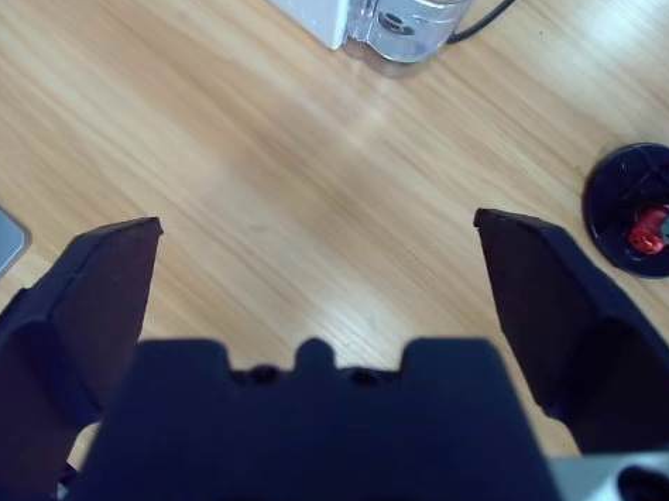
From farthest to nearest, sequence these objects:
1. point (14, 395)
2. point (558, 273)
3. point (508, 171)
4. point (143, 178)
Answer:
1. point (508, 171)
2. point (143, 178)
3. point (558, 273)
4. point (14, 395)

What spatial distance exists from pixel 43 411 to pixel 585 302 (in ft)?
0.323

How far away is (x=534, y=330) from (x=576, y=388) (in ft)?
0.048

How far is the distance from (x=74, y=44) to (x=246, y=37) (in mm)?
141

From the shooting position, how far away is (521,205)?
35.0cm

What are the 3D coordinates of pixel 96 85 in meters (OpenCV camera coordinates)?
(-0.193, -0.134, 0.328)

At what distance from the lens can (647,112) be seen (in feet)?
1.192

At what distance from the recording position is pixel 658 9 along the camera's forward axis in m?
0.370

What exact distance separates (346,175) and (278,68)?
105 millimetres

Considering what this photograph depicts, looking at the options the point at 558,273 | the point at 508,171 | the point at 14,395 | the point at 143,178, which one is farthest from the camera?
the point at 508,171

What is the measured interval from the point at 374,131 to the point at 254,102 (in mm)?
101

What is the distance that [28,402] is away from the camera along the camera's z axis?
6.8 centimetres

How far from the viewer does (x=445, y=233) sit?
0.343 meters

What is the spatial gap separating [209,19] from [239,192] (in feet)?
0.488

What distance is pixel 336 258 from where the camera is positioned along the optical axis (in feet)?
1.098

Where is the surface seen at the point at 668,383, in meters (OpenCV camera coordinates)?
(0.050, 0.020, 0.065)

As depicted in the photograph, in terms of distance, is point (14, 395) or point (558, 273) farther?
point (558, 273)

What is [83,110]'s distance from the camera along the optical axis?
1.068 ft

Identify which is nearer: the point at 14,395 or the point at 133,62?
the point at 14,395

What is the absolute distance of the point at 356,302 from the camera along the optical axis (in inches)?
13.13

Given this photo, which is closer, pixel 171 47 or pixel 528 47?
pixel 171 47

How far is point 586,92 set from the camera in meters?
0.360

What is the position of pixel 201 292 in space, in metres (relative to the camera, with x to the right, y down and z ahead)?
(-0.104, 0.033, 0.324)
